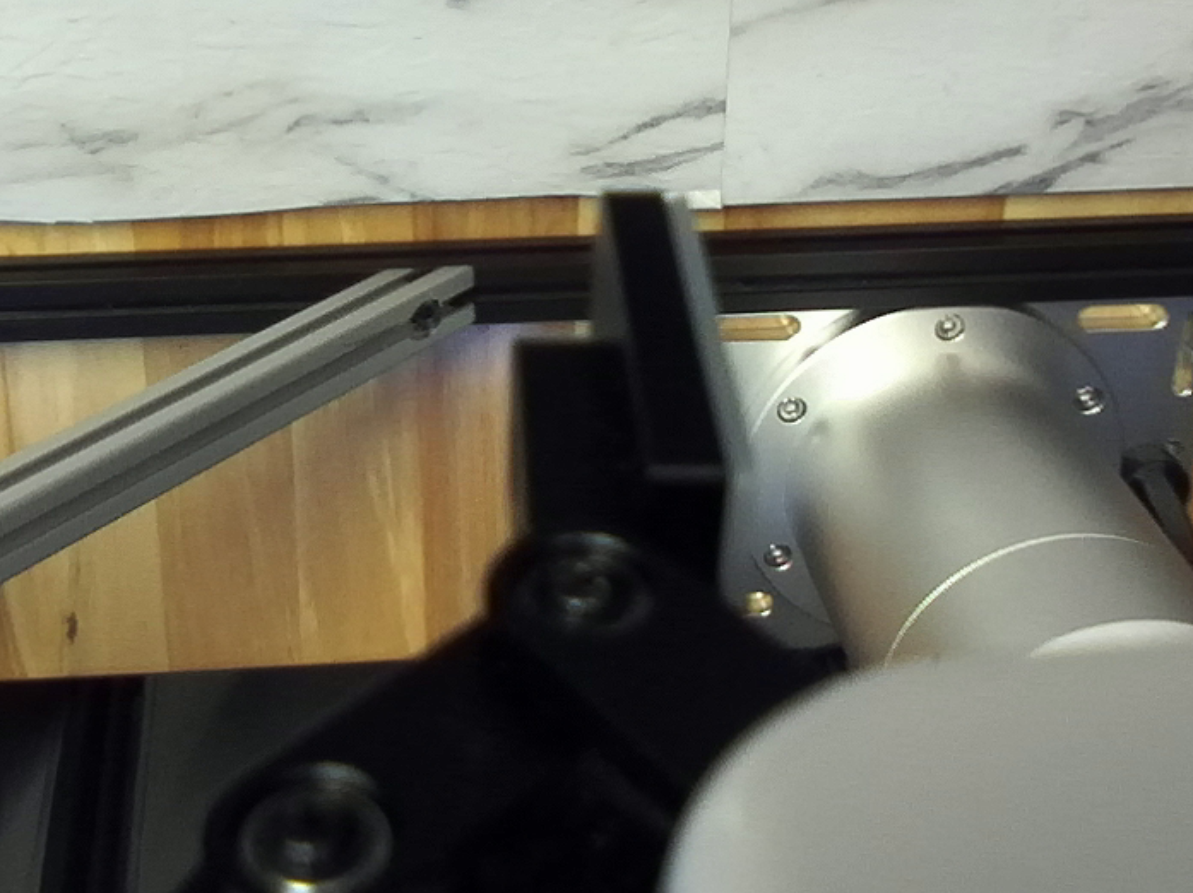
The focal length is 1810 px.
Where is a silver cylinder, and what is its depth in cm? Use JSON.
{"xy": [976, 532], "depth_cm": 47.1}
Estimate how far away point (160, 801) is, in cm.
104.5
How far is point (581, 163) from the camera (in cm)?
54.3
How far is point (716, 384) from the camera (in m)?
0.117
